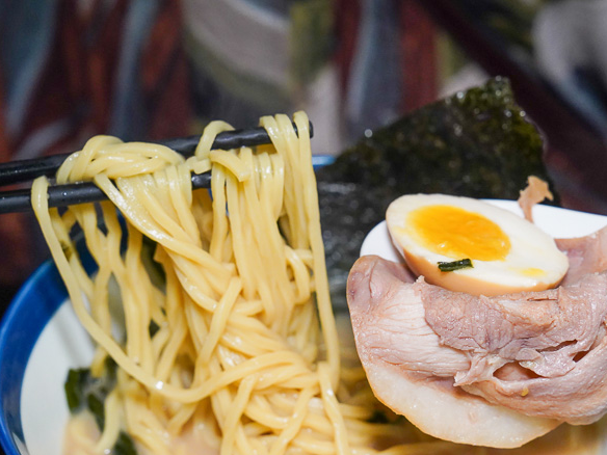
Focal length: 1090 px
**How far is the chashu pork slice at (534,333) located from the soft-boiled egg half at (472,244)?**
About 38 millimeters

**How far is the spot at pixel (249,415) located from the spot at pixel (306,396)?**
About 20 millimeters

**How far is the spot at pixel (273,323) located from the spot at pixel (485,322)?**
About 86 millimeters

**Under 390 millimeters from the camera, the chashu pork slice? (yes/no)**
Yes

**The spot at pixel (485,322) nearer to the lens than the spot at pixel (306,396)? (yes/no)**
Yes

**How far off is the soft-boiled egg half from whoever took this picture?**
About 333 millimeters

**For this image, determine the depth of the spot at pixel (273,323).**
About 366 millimeters

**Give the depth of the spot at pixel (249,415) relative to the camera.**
About 355 millimeters

